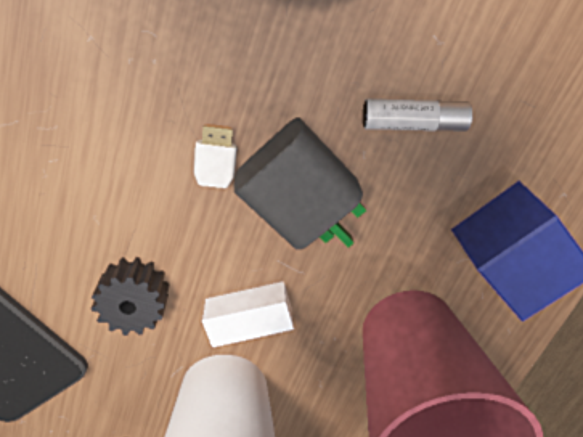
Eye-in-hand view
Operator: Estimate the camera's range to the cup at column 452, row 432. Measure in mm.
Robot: Approximately 295 millimetres.
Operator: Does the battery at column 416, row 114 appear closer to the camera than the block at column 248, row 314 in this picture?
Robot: Yep
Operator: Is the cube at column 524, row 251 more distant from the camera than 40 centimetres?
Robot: Nope
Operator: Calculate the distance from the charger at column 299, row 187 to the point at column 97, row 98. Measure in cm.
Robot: Close to 10.5 centimetres.
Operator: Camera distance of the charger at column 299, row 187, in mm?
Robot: Roughly 248 millimetres.
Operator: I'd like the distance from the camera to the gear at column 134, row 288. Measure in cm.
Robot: I'd say 28.2 centimetres.
